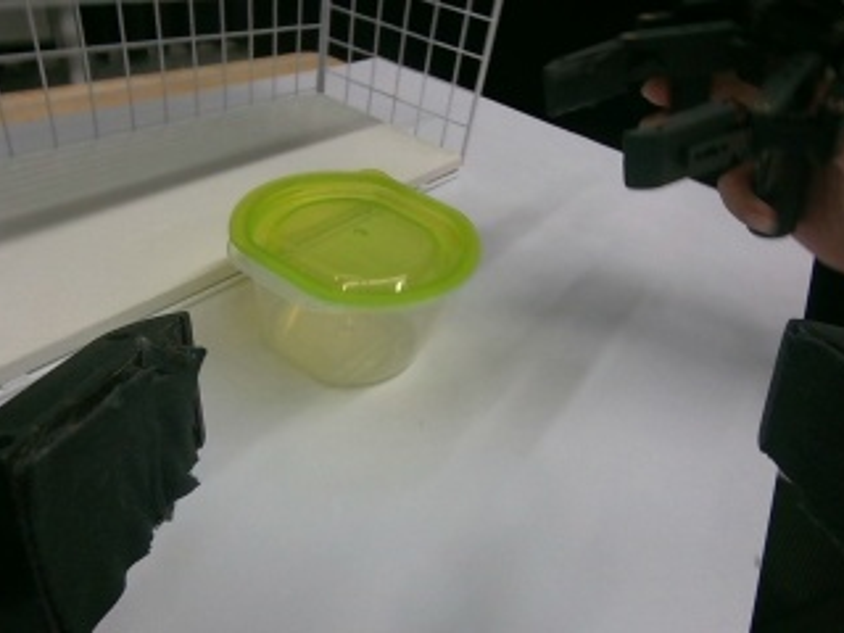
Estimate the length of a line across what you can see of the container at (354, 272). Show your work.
Physical size ≈ 10.2 cm
Opposite edges: (276, 352), (395, 180)
Size in the image = √((395 - 276)² + (352 - 180)²) = 209 px
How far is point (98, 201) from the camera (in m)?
0.309
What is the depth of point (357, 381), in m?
0.259
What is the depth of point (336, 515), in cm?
20.9
